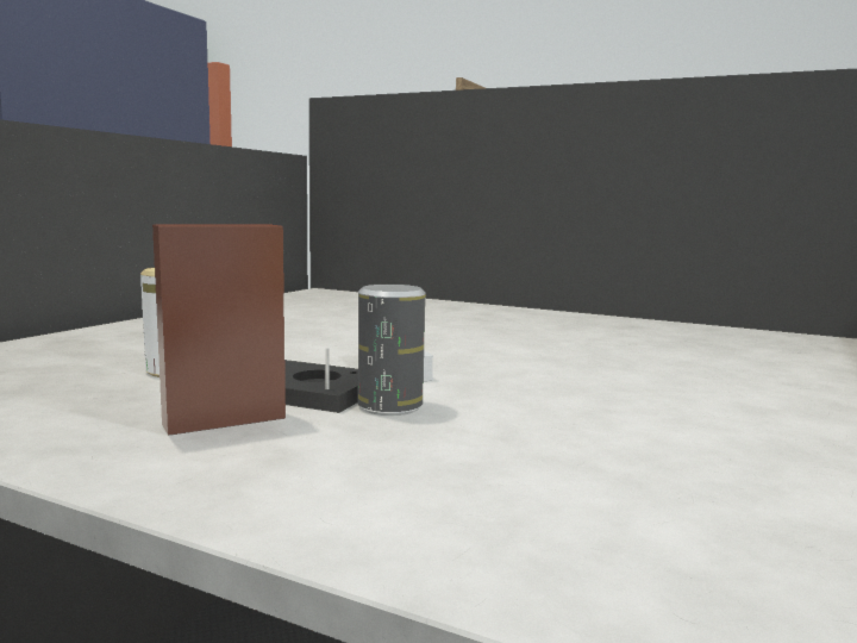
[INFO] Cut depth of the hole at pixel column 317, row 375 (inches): 0.4
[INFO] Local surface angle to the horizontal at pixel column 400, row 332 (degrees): 90
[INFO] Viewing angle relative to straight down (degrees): 80
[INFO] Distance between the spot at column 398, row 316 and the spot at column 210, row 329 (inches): 6.7
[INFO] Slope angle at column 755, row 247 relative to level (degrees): 90
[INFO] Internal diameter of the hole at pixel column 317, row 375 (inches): 2.1
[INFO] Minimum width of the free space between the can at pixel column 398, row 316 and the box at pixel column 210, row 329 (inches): 2.9
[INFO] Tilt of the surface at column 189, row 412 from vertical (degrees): 0
